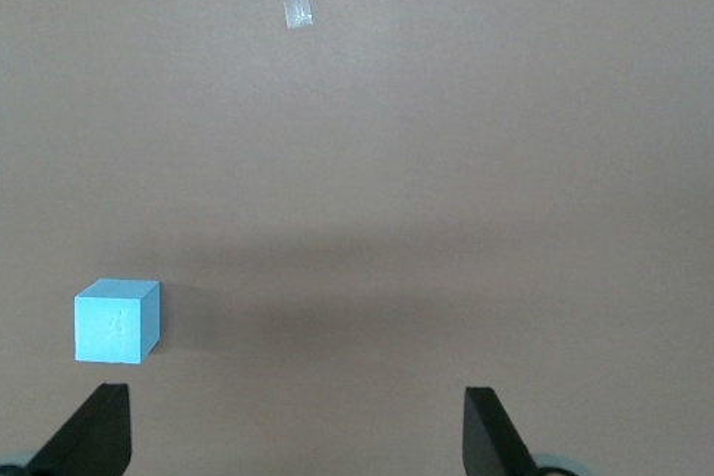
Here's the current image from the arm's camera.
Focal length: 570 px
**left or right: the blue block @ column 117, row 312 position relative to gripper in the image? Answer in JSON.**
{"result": "left"}

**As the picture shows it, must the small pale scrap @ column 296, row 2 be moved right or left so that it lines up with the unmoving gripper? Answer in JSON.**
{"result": "right"}

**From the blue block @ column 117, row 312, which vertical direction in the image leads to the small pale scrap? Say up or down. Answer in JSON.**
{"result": "up"}

